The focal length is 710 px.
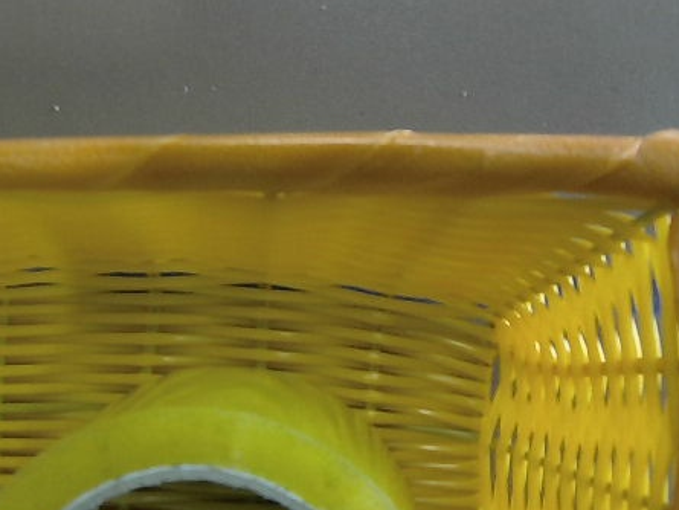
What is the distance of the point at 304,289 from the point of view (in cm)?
19.2

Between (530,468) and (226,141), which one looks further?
(530,468)

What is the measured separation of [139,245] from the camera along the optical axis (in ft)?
0.57

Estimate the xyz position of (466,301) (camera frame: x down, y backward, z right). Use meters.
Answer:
(0.012, -0.188, 0.034)

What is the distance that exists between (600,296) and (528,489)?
0.06m

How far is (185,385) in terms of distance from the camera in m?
0.17

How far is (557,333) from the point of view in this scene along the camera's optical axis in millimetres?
174

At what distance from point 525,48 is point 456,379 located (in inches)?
3.74

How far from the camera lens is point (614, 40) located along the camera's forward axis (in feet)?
0.65

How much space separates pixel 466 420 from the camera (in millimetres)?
194

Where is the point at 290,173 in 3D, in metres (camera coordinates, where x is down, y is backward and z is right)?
(-0.016, -0.138, -0.010)

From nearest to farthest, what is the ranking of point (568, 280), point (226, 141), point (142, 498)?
1. point (226, 141)
2. point (568, 280)
3. point (142, 498)

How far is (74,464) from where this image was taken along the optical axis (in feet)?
0.48

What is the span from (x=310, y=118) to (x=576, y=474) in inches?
4.58

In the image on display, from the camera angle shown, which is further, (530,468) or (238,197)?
(530,468)

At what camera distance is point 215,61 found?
20.3 cm

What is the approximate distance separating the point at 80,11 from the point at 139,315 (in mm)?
90

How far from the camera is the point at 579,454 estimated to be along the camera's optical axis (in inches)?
6.57

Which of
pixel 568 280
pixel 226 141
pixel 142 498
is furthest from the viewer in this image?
pixel 142 498

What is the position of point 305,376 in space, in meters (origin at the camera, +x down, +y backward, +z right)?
(0.033, -0.194, -0.009)

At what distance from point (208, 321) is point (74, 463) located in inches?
2.28

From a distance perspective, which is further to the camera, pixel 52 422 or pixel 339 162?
pixel 52 422

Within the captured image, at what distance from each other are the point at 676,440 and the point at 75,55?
0.18 metres
